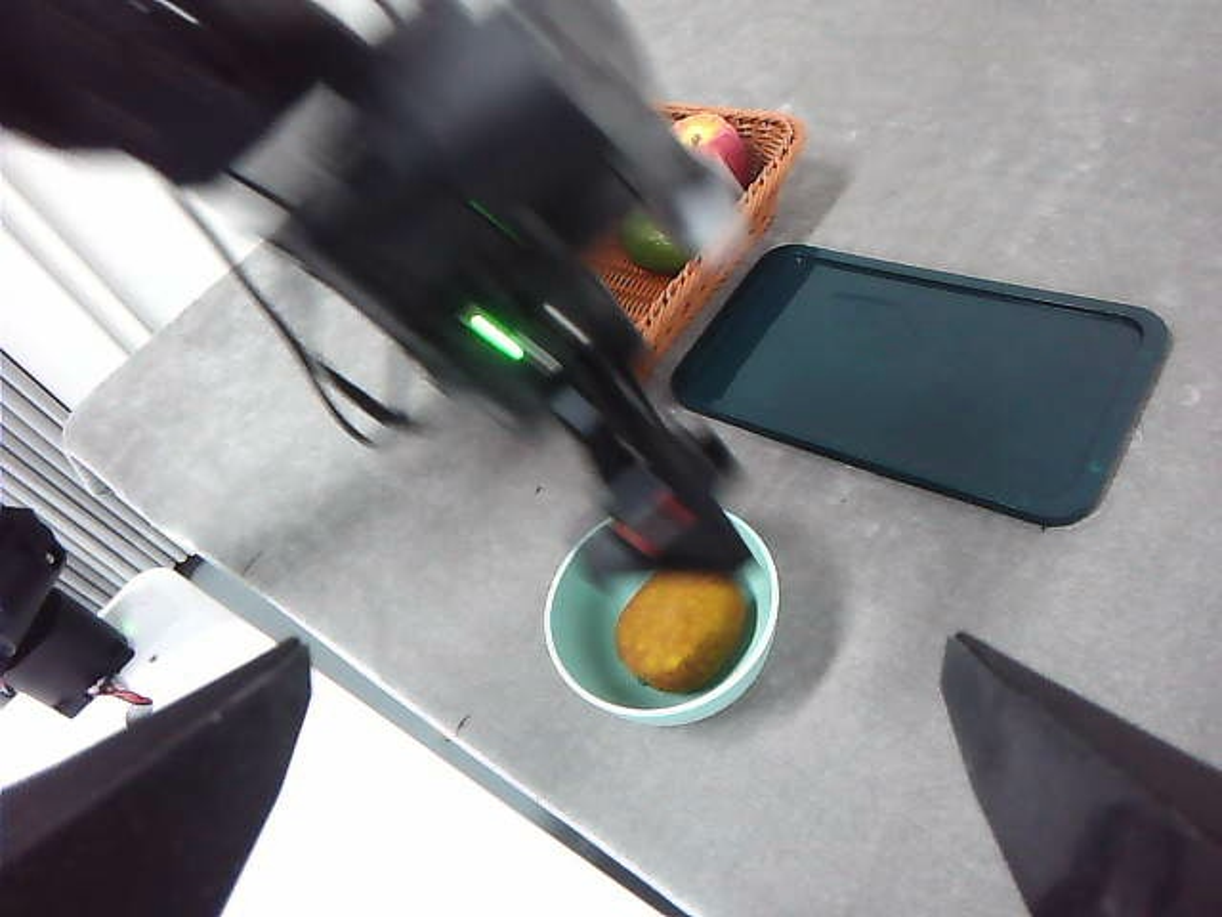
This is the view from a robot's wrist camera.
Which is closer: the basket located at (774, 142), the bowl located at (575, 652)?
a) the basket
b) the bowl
b) the bowl
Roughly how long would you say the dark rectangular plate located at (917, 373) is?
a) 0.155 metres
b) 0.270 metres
b) 0.270 metres
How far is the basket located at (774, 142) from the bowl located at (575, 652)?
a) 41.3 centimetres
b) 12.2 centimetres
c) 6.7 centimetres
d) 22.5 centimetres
a) 41.3 centimetres
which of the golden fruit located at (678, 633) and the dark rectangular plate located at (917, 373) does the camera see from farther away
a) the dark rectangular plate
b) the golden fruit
a) the dark rectangular plate
